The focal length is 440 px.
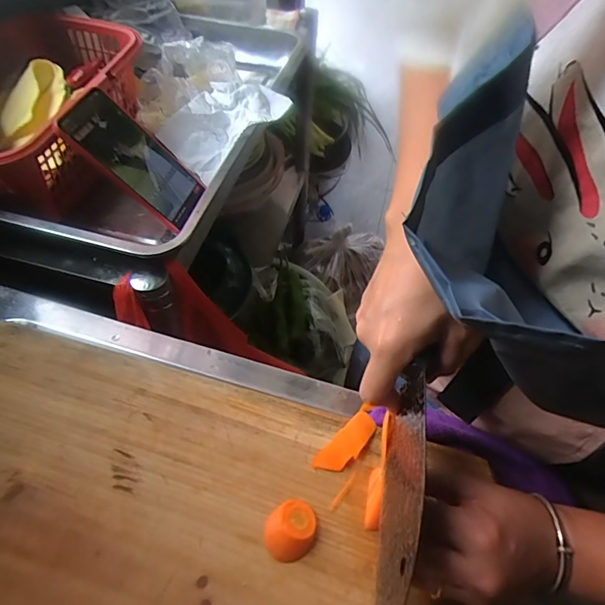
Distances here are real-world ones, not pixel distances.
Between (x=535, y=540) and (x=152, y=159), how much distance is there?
0.477m

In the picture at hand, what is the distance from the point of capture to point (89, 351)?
1.279ft

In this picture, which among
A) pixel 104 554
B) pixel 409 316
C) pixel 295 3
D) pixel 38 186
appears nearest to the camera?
pixel 409 316

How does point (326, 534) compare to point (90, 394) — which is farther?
point (90, 394)

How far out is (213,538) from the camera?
306 mm

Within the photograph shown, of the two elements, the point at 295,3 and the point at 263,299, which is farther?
the point at 295,3

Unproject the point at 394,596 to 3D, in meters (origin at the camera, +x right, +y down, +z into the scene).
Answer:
(0.050, 0.160, 0.239)

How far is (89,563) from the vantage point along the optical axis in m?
0.295

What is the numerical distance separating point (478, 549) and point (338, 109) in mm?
1284

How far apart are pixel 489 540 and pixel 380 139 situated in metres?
1.469

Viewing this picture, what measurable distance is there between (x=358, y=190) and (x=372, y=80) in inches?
16.38

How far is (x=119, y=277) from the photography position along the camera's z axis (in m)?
0.455

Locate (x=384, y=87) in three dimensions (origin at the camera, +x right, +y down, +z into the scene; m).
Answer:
(0.317, -0.824, 1.686)

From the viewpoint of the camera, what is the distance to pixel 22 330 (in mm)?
402

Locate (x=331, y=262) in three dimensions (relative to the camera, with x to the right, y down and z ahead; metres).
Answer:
(0.071, -0.100, 1.081)

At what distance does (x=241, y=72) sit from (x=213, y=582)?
67.4cm

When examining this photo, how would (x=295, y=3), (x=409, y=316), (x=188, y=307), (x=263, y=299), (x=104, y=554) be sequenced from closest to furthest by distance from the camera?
(x=409, y=316), (x=104, y=554), (x=188, y=307), (x=263, y=299), (x=295, y=3)

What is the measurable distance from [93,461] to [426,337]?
0.863 feet

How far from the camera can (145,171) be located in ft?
1.534

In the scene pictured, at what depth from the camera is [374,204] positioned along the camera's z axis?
1695 mm

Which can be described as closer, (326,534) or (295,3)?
(326,534)

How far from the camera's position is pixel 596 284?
0.201 meters

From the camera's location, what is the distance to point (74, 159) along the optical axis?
1.560 ft
